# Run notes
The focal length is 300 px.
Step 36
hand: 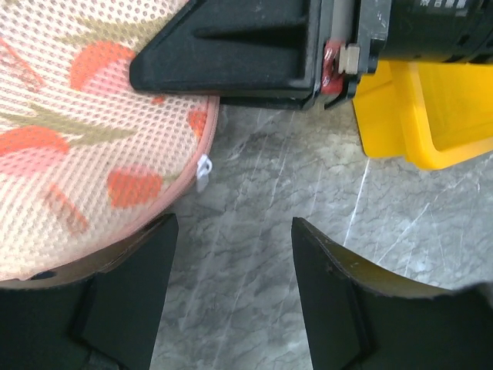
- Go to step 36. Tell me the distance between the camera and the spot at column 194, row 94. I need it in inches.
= 5.4
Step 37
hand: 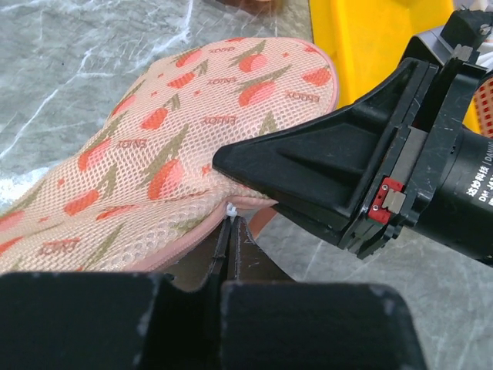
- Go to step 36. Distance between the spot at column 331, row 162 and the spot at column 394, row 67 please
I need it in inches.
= 3.1
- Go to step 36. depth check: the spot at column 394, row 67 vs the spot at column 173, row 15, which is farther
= spot at column 394, row 67
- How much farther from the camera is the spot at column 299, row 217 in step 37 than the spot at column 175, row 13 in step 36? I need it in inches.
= 1.5
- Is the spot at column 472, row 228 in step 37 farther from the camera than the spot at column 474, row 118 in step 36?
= No
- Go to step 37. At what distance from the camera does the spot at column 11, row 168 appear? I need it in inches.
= 8.8
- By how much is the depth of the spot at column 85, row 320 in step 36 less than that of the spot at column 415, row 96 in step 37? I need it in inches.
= 3.2
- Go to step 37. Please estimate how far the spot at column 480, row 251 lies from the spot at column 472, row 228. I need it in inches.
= 0.6
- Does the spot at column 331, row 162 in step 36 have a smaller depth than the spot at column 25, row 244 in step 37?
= No
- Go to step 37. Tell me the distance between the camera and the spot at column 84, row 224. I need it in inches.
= 5.5
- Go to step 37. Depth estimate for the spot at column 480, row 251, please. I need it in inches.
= 5.4
